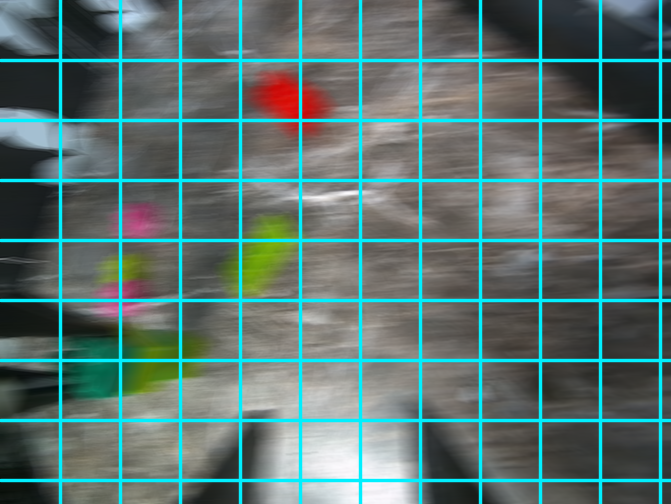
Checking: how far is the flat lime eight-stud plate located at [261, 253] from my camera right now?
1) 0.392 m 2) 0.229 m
2
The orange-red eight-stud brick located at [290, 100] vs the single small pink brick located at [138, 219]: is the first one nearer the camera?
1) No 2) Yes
2
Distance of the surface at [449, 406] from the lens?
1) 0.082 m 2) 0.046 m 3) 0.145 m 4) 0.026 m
3
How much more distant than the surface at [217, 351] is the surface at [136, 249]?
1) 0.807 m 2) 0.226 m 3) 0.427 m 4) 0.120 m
4
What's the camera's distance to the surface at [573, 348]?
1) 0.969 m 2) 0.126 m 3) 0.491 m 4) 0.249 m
2
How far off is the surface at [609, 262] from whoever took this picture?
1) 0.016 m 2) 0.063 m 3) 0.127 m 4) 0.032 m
3
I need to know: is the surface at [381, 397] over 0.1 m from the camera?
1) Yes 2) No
1
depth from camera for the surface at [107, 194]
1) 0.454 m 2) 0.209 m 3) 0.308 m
1
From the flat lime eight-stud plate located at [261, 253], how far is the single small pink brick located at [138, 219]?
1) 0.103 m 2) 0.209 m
2
